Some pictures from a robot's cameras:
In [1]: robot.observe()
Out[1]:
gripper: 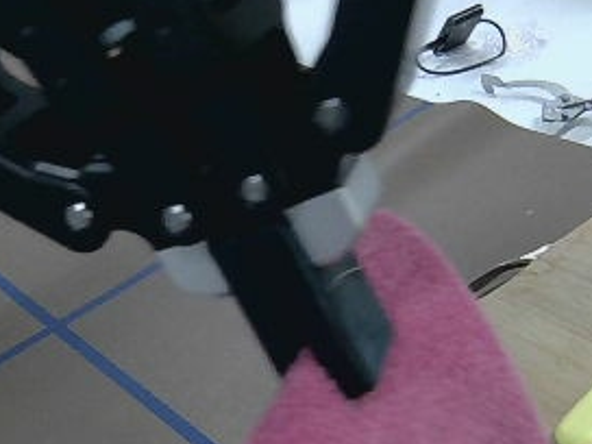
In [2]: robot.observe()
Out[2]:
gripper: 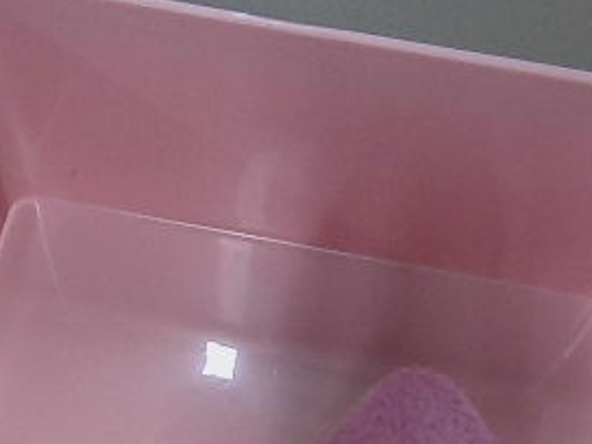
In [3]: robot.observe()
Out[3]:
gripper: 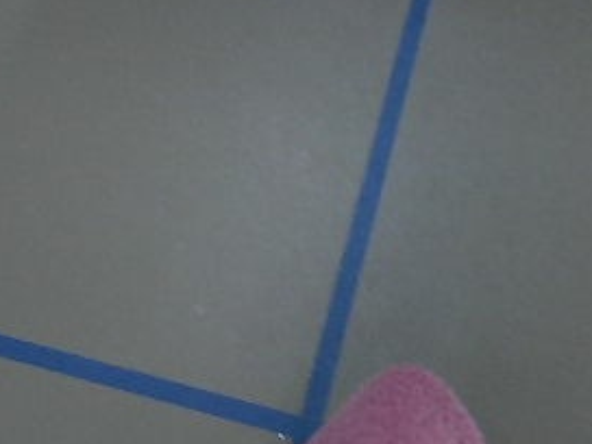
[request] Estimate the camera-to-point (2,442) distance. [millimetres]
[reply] Roughly 407 mm.
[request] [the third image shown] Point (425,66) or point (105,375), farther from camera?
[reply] Point (425,66) is the more distant one.
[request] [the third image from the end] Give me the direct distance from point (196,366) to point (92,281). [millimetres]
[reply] Somewhere around 157 mm.
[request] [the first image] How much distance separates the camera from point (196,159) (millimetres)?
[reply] It's 186 mm away.
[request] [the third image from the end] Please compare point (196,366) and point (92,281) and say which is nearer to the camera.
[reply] point (196,366)
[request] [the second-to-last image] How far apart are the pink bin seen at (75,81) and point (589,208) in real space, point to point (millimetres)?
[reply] Approximately 164 mm.
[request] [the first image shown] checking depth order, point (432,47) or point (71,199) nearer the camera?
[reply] Point (71,199) is closer to the camera.
